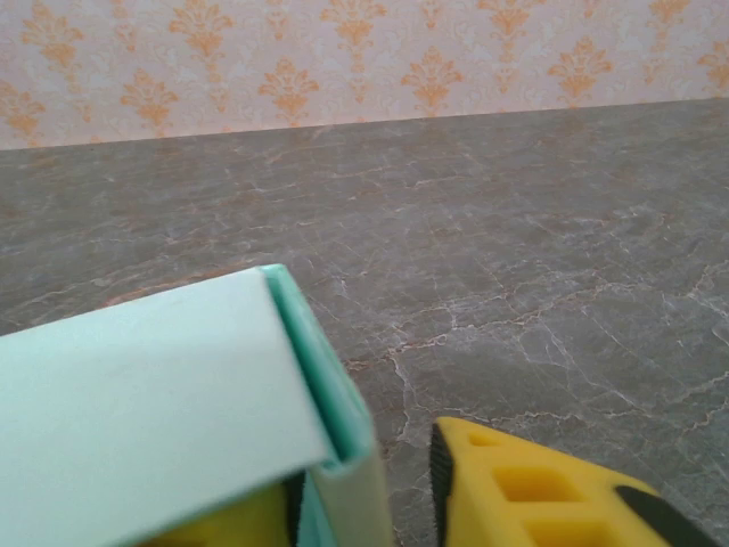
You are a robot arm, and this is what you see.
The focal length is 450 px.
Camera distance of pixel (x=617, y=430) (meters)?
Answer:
0.156 m.
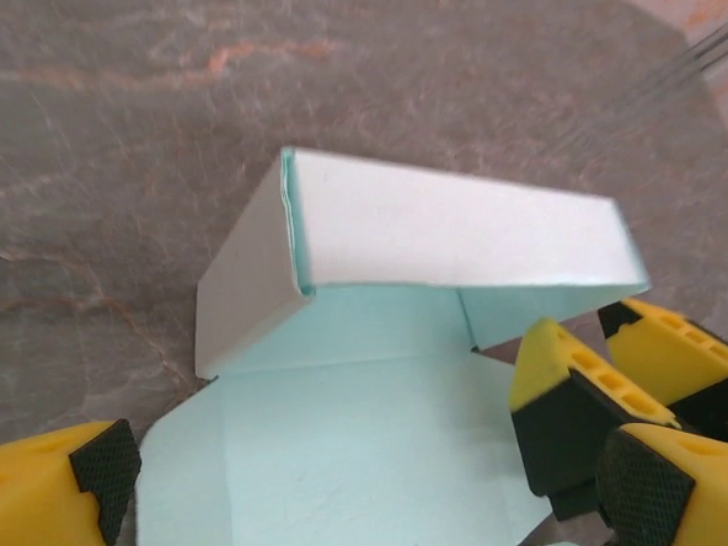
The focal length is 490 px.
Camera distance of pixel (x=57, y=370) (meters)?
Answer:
0.173 m.
